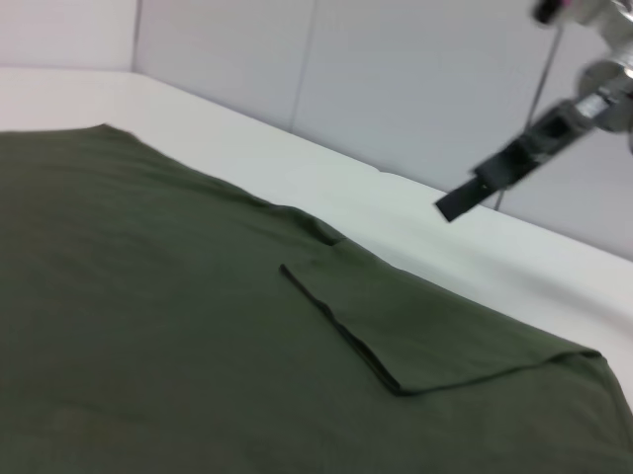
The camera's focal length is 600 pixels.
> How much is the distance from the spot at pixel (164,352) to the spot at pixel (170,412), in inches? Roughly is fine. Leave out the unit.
2
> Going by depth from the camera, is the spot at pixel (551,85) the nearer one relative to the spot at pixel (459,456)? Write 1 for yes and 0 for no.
0
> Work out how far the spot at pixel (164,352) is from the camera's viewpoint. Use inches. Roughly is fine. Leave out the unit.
15
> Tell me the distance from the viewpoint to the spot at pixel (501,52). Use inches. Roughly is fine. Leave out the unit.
33
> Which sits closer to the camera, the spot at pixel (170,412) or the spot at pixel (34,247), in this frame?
spot at pixel (170,412)
